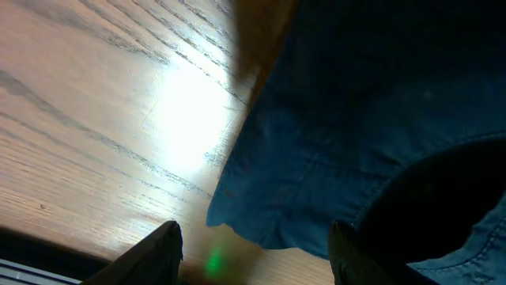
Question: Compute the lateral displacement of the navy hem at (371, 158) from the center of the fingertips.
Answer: From here, 6.8 centimeters right.

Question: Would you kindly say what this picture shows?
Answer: The picture shows a dark blue cloth item lying on a wooden surface, with the two dark fingers of a gripper at the bottom edge.

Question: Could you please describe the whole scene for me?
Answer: A piece of dark navy fabric lies on a wooden surface with a visible grain, covering much of the right side of the view. Two dark gripper fingers reach in from the bottom edge, and a bright patch of reflected light shines on the wood to the left of the fabric. The lighting is dim overall, with deep shadows towards the right.

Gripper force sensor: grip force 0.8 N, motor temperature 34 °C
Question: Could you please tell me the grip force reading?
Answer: The grip force is 0.8 N.

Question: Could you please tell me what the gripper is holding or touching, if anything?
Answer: The gripper's fingers are apart with nothing clearly held between them, though the right one overlaps the edge of the dark blue fabric in this view and may be touching it.

